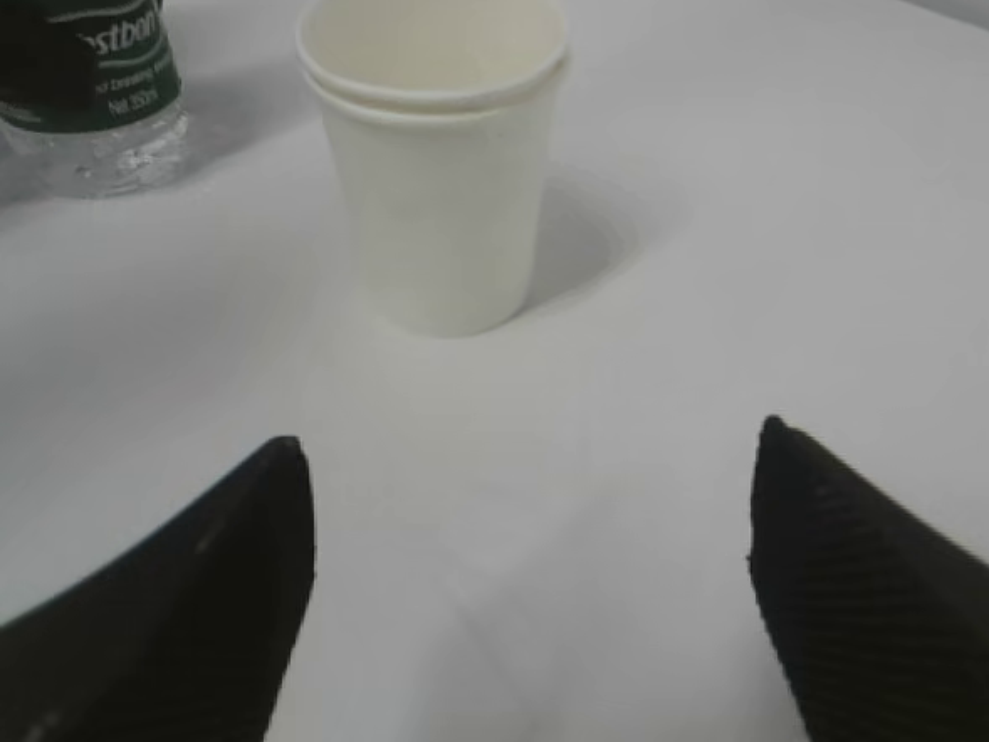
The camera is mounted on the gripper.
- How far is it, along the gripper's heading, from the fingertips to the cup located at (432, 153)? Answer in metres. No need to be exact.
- 0.10 metres
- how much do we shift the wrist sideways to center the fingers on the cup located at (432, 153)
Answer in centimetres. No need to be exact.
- left by 2 centimetres
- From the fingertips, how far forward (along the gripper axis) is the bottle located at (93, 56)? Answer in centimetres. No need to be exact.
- 18 centimetres
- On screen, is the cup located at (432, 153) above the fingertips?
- yes
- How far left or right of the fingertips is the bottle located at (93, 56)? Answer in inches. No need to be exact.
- left by 5 inches
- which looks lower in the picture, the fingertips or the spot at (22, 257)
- the fingertips
